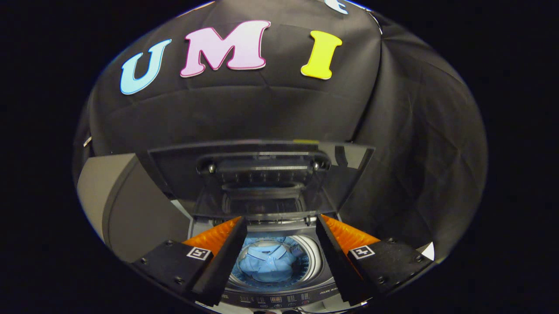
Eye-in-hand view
- What depth does the camera see point (x=186, y=143) at?
(A) 0.332 meters
(B) 0.181 meters
(C) 0.610 meters
(D) 0.098 meters
- (C) 0.610 meters
- Estimate the distance from the camera to point (x=209, y=111).
(A) 0.794 meters
(B) 0.540 meters
- (B) 0.540 meters
- Which one is deeper in the image, point (x=345, y=236) or point (x=379, y=235)?
(A) point (x=345, y=236)
(B) point (x=379, y=235)
- (B) point (x=379, y=235)
- Checking: how far is point (x=223, y=68) from my camera right now?
(A) 0.417 meters
(B) 0.839 meters
(C) 1.687 meters
(D) 0.207 meters
- (A) 0.417 meters
- Tell me how far into the scene point (x=371, y=124) sits, measured from the camera.
(A) 0.407 meters
(B) 0.250 meters
(C) 1.084 meters
(D) 0.664 meters
- (D) 0.664 meters
- Tell me the distance from the camera to point (x=392, y=182).
(A) 0.289 meters
(B) 0.580 meters
- (B) 0.580 meters
